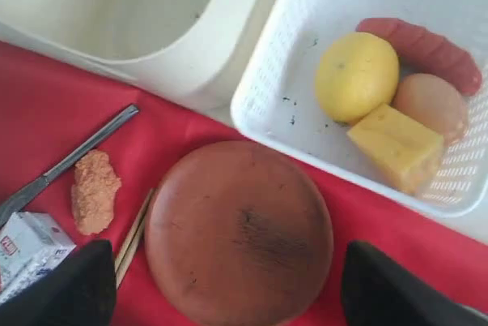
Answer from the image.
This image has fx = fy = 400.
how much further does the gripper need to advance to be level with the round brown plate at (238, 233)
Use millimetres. 176 mm.
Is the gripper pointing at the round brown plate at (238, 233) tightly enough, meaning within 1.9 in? No.
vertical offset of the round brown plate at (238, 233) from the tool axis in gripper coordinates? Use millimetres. 95 mm down.
